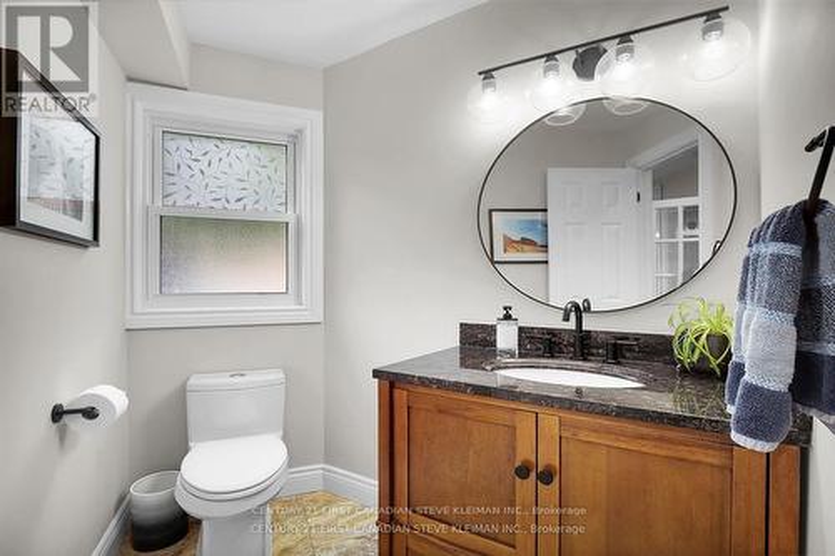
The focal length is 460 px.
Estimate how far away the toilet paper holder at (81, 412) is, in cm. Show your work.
Edges: (50, 413), (99, 413)
True size ≈ 15.4 cm
Apparent size = 99 - 50 = 49 px
Depth = focal length × true size / apparent size = 460 × 15.4 / 49 = 144.6 cm
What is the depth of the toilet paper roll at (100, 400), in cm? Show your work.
Edges: (65, 422), (126, 394)
True size ≈ 21.2 cm
Apparent size = √((126 - 65)² + (422 - 394)²) = 67 px
Depth = focal length × true size / apparent size = 460 × 21.2 / 67 = 145.6 cm
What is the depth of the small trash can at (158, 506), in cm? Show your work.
Edges: (158, 471), (158, 550)
True size ≈ 35.0 cm
Apparent size = 550 - 471 = 79 px
Depth = focal length × true size / apparent size = 460 × 35.0 / 79 = 203.8 cm
